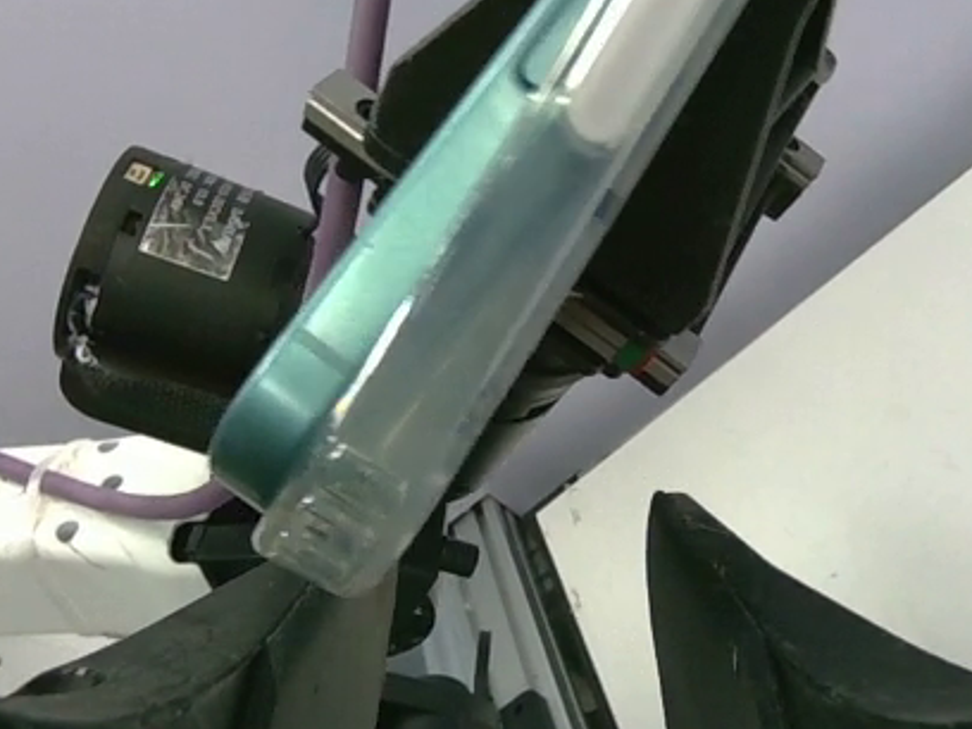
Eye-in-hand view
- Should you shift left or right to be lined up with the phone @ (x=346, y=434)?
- Left
